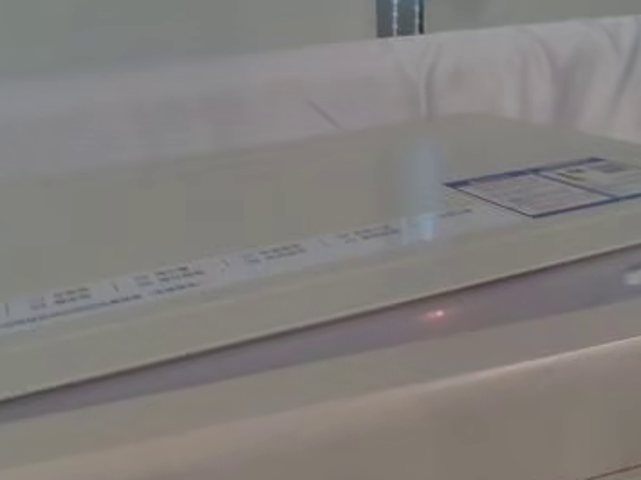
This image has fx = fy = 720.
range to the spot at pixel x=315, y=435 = 169 mm.
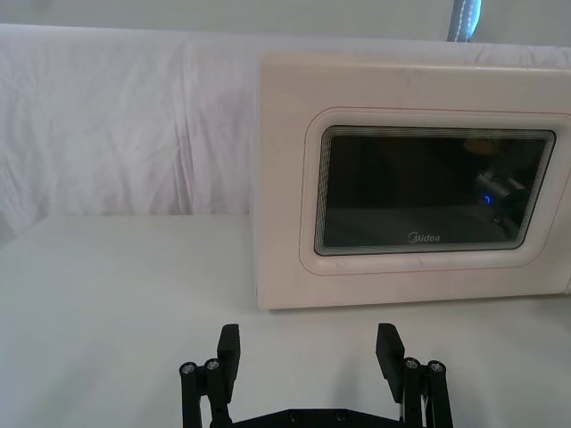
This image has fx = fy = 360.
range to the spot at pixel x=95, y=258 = 477 mm.
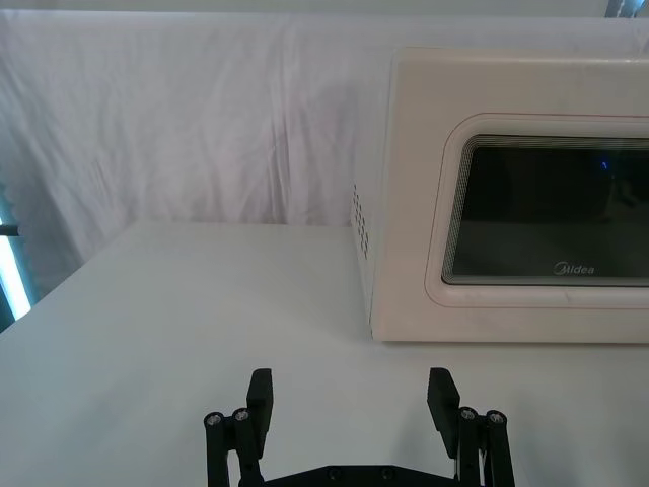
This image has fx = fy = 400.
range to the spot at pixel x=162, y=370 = 347 mm.
